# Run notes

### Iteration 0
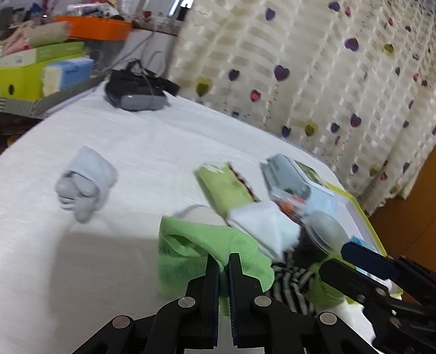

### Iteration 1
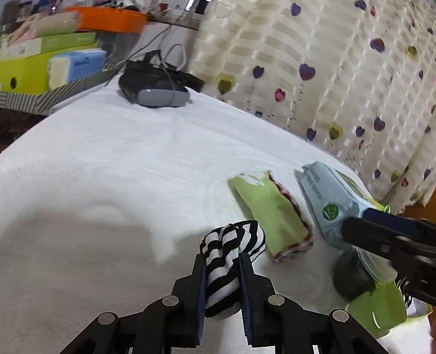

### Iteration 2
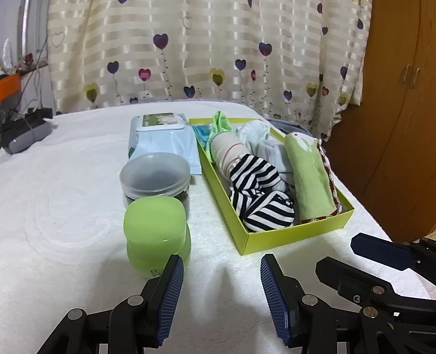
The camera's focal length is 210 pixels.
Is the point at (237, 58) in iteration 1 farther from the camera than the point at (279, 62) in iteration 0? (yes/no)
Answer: No.
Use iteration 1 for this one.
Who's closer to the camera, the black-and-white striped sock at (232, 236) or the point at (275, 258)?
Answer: black-and-white striped sock at (232, 236)
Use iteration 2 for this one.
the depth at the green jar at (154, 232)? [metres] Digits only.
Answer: 0.138
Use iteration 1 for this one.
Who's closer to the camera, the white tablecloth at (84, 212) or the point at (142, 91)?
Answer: white tablecloth at (84, 212)
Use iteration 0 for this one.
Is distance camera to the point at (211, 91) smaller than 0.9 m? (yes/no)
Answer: Yes.
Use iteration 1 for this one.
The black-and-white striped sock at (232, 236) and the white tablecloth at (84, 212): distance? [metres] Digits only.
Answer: 0.130
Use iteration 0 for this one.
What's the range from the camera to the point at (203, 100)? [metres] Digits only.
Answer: 0.711
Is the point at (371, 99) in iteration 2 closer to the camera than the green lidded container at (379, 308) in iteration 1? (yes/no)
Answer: No.
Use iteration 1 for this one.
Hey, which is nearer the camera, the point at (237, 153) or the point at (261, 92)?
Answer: point at (237, 153)
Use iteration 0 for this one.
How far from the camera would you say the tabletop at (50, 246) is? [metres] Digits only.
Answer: 0.139
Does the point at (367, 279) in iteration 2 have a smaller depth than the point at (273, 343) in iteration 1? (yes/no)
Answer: No.
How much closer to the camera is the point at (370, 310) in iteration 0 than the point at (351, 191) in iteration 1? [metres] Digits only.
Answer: 0.159
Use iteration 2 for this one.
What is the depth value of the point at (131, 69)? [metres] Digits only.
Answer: 0.632
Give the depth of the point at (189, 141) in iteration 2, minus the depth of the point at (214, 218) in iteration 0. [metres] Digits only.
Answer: 0.070
